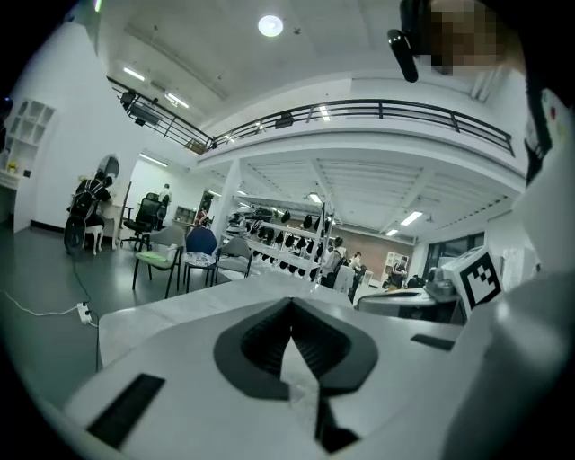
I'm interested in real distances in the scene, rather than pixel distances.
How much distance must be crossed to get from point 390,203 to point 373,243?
2246mm

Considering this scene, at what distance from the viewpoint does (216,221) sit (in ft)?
7.849

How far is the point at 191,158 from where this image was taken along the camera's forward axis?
3399 mm

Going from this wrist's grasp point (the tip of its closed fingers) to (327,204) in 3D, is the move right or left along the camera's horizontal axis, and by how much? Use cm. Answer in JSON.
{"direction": "right", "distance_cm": 49.0}

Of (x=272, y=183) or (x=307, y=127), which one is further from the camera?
(x=272, y=183)

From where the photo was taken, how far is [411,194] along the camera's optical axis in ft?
6.555

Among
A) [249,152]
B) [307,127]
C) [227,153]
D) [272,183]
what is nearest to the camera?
[307,127]

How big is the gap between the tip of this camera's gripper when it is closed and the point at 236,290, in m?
0.593

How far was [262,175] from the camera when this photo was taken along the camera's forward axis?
361.1 centimetres

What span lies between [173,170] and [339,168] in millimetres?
4863

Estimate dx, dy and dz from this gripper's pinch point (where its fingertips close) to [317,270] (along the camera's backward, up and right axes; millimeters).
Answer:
(-1913, -583, 459)

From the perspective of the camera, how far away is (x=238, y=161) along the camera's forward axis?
2.516 meters

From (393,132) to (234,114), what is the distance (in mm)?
5082

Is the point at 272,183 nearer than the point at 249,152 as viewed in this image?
No

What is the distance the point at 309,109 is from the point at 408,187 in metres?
2.512

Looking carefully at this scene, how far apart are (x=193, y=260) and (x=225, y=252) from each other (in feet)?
1.664

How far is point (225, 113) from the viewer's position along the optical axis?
3.829 m

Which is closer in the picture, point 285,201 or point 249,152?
point 285,201

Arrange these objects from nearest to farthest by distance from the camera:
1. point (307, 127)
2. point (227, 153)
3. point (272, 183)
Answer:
point (307, 127) → point (227, 153) → point (272, 183)

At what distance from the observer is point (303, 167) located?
108.05 inches

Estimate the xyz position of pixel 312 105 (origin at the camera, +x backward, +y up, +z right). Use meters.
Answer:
(-2.040, 2.416, 0.477)

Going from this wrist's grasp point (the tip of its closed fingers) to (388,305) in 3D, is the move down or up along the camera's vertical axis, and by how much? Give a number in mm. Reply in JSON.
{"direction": "down", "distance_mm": 43}

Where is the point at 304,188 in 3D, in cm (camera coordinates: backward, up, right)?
(-374.5, 120.0, 47.4)

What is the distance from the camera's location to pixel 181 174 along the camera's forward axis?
11.987ft

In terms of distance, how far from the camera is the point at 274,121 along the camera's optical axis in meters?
2.636

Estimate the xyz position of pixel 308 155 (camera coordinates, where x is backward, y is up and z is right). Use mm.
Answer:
(-1940, 1162, 329)

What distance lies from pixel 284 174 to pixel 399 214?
121.86 inches
